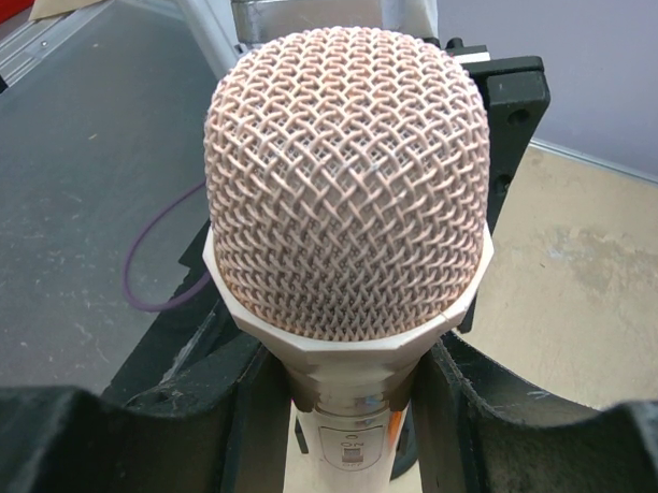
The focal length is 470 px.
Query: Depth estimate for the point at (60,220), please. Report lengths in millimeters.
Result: 556 mm
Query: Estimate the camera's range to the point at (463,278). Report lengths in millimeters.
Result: 74 mm
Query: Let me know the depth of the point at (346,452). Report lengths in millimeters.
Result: 123 mm
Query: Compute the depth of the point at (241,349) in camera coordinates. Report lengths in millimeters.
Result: 98 mm
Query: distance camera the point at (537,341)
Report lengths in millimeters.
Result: 471 mm
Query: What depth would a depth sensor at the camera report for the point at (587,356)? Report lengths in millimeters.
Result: 460 mm
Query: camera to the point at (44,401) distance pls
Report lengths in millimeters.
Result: 34 mm
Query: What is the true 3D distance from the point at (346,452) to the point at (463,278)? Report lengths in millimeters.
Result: 72 mm
